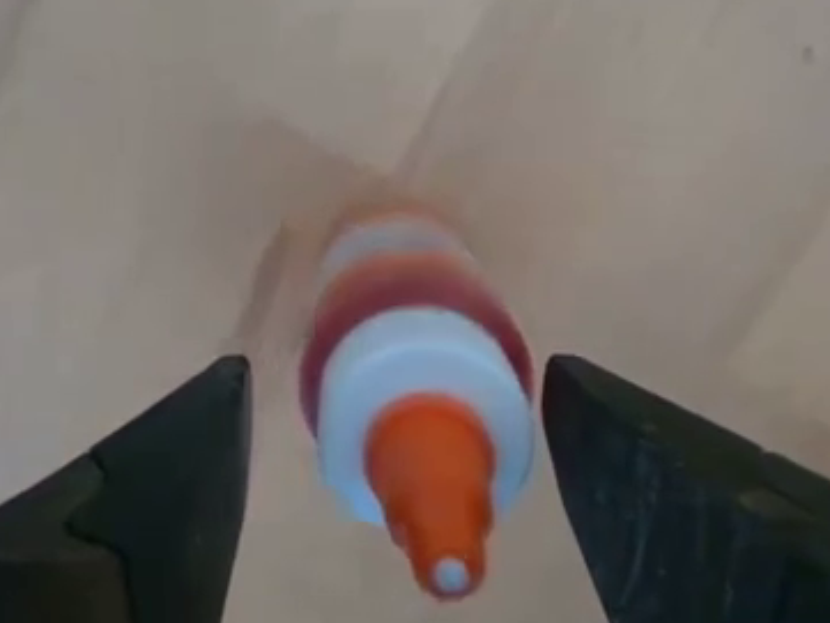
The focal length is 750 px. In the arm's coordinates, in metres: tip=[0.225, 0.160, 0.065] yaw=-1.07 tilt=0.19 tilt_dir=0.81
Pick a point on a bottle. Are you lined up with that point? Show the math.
Bottle: pixel (417, 362)
Where the gripper would land: (389, 400)
Offset right in the picture ~ 0.003 m
Offset up in the picture ~ 0.009 m
Picture right, in the arm's axes = (cos(yaw), sin(yaw)) = (cos(-1.07), sin(-1.07)) = (0.480, -0.877)
Picture up, in the arm's axes = (-sin(yaw), cos(yaw)) = (0.877, 0.480)
Move = offset right * picture right + offset up * picture up = 0.003 * (0.480, -0.877) + 0.009 * (0.877, 0.480) = (0.009, 0.002) m
Target = tip + move = (0.225, 0.160) + (0.009, 0.002) = (0.234, 0.162) m
Distance to move = sqrt(0.009**2 + 0.002**2) = 0.009 m
Lined up (within 0.02 m)? 0.009 < 0.02, so yes
